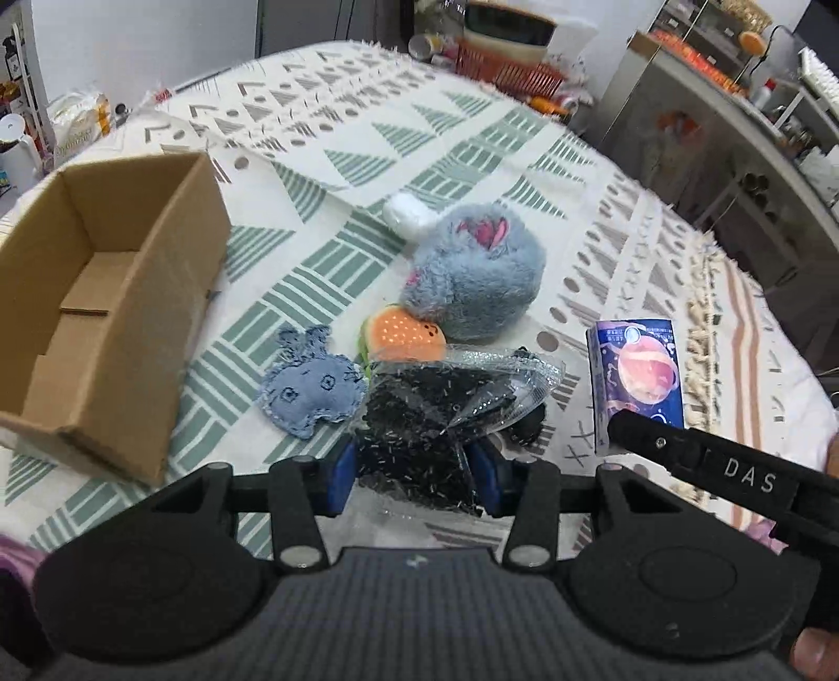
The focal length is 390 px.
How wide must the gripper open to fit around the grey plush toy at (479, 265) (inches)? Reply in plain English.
Edge to edge, the grey plush toy at (479, 265) spans 3.1 inches.
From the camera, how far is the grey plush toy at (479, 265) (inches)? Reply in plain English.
Looking through the camera, the grey plush toy at (479, 265) is about 9.3 inches away.
